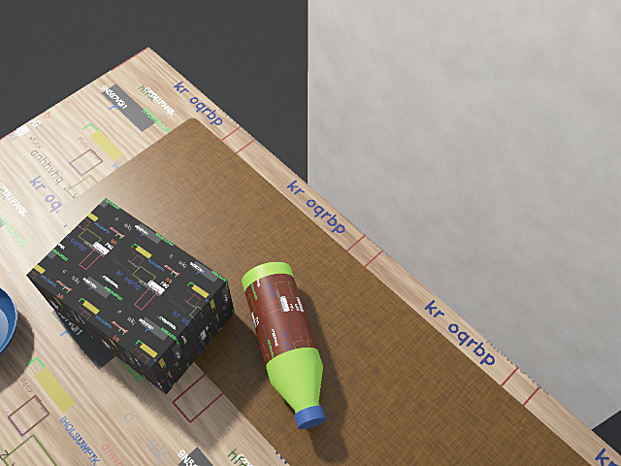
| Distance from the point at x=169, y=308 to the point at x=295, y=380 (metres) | 0.15 |
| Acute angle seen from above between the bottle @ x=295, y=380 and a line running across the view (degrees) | 73 |
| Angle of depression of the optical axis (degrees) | 60 |
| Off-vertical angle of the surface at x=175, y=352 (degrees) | 0 |
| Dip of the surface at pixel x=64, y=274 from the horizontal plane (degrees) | 0 |
